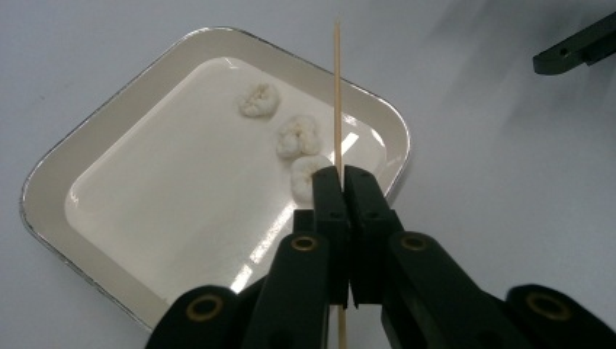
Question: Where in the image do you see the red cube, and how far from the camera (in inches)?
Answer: not in the image

